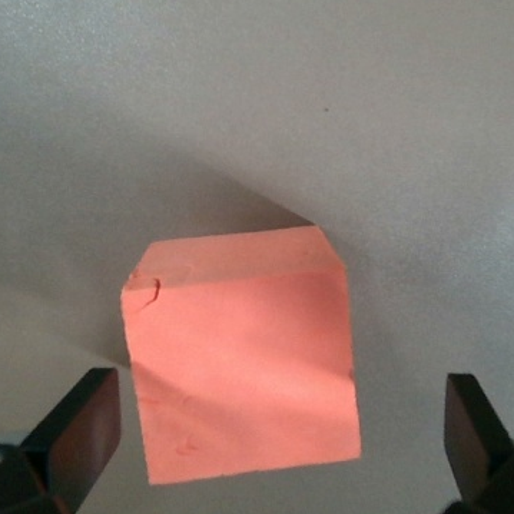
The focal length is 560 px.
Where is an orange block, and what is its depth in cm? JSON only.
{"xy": [238, 328], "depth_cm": 15.2}
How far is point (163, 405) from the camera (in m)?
0.153
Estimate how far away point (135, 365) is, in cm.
15.0
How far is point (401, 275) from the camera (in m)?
0.220
